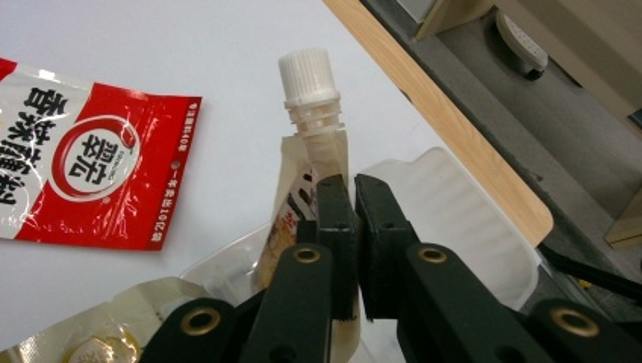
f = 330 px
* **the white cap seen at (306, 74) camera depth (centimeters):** 10
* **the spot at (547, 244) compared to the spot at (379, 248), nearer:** spot at (379, 248)
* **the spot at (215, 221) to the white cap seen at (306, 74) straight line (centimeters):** 22
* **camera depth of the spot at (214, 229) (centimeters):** 28
